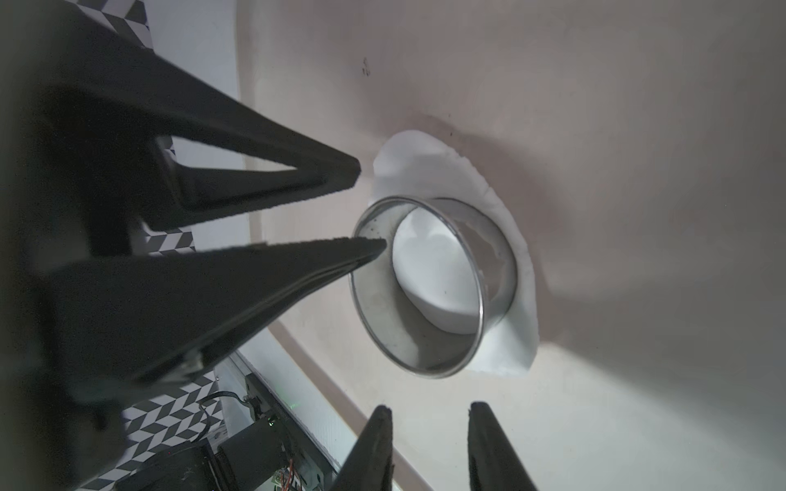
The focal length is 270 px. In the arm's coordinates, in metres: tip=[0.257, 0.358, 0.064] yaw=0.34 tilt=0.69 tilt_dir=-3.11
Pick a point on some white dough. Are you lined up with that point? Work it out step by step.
White dough: at (432, 266)
Going straight down, the gripper lands at: (448, 379)
Offset right in the picture: about -0.023 m
Offset up in the picture: about 0.033 m
Picture right, in the arm's axes = (cos(yaw), sin(yaw)) = (cos(0.34), sin(0.34)) = (0.943, 0.333)
Picture up, in the arm's axes = (-sin(yaw), cos(yaw)) = (-0.333, 0.943)
Move = offset right * picture right + offset up * picture up = -0.023 * (0.943, 0.333) + 0.033 * (-0.333, 0.943) = (-0.033, 0.023) m
Target = tip + move = (0.257, 0.358) + (-0.033, 0.023) = (0.224, 0.381) m
Length of the move = sqrt((-0.033)^2 + 0.023^2) = 0.040 m
Lined up (within 0.02 m)? 0.040 >= 0.02, so no
